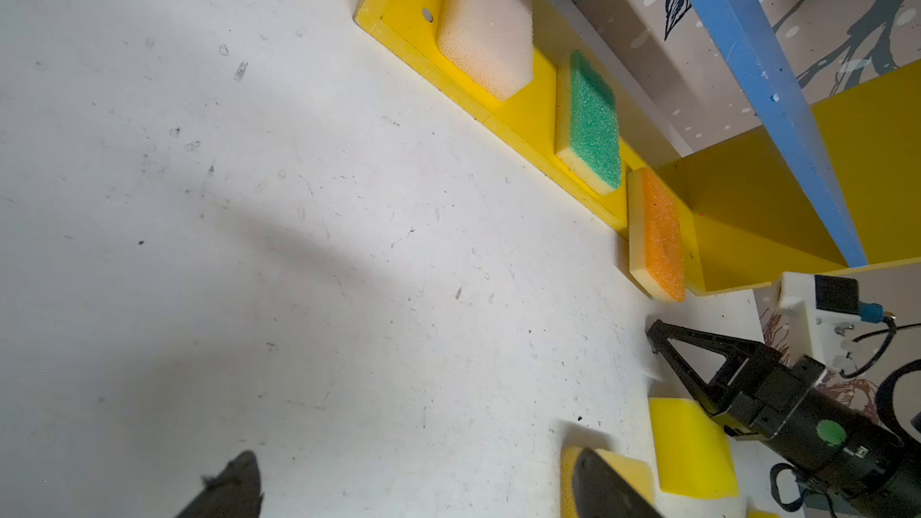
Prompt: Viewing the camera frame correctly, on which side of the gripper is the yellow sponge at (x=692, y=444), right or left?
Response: right

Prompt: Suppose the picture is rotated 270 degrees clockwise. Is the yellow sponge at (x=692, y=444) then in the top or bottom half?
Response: top

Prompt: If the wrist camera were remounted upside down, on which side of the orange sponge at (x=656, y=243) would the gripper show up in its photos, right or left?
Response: right

